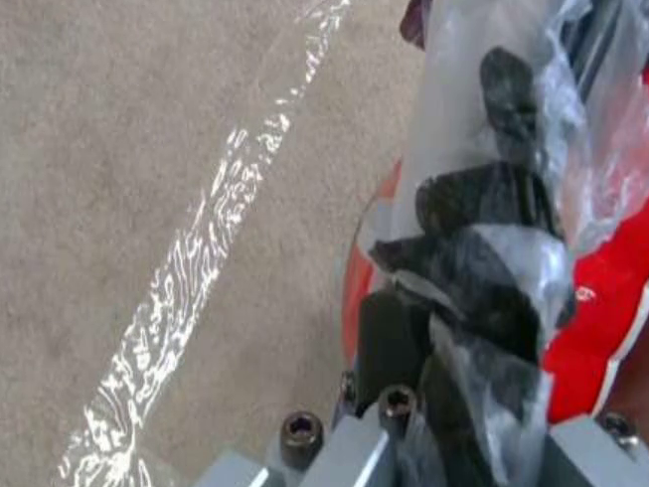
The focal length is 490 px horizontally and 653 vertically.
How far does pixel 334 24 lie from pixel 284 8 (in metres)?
0.05

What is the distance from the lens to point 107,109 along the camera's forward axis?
0.40 meters

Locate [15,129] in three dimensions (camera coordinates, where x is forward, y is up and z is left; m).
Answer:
(0.390, 0.063, 0.230)

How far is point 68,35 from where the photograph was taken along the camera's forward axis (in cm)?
40.8

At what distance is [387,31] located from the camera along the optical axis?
0.47m

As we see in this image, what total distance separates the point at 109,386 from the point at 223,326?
0.287ft

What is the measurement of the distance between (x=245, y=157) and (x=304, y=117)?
0.06 metres

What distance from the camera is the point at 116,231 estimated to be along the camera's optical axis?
1.280 feet

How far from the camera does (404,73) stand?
18.28 inches

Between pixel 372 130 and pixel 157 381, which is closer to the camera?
pixel 157 381

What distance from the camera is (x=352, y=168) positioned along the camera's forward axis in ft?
1.44

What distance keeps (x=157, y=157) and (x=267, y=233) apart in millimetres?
97

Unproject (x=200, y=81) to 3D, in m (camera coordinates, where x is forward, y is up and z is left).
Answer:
(0.421, 0.101, 0.102)

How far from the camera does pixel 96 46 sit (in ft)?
1.34

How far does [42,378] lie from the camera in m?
0.37

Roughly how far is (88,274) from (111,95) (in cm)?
10.8

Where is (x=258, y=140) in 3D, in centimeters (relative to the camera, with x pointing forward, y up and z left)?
(42.4, 6.5, 5.5)

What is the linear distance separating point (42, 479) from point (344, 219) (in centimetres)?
27.3

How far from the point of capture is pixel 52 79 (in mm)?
400

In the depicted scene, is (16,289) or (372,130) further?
(372,130)
